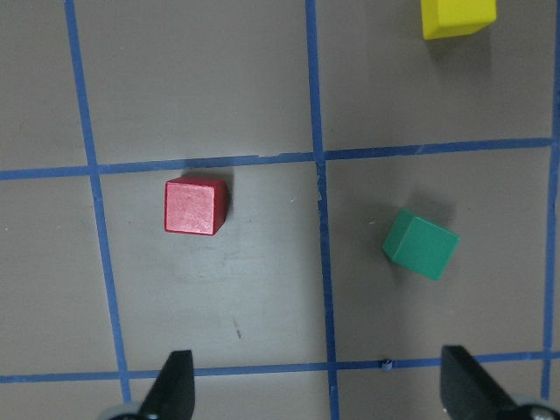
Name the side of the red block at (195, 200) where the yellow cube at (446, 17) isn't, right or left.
left
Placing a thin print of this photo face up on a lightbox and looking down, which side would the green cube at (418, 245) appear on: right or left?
right
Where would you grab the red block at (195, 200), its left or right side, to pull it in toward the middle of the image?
right
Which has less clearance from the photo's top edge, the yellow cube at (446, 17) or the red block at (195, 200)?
the yellow cube
